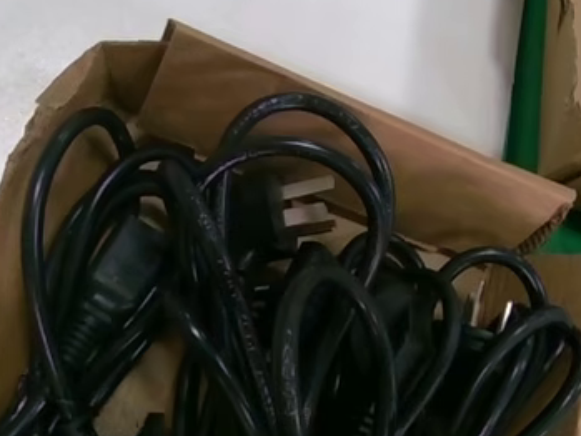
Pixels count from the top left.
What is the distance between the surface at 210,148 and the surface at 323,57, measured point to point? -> 8.6 centimetres
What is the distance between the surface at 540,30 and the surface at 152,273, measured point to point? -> 23.6 centimetres
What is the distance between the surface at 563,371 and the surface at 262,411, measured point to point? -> 13.9 centimetres
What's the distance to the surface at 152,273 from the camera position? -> 23.0 centimetres
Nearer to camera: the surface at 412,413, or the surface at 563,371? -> the surface at 412,413
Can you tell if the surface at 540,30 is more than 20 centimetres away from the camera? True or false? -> true
